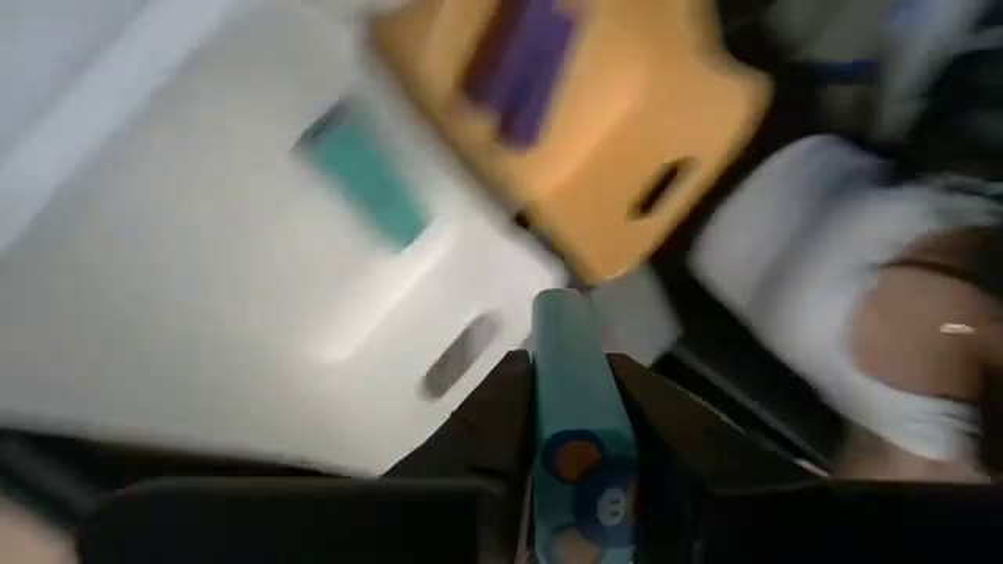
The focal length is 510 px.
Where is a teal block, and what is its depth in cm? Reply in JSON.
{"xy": [572, 390], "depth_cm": 7.9}
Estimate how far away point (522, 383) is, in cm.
8.6
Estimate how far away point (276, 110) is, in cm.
20.7
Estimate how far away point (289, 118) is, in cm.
21.1
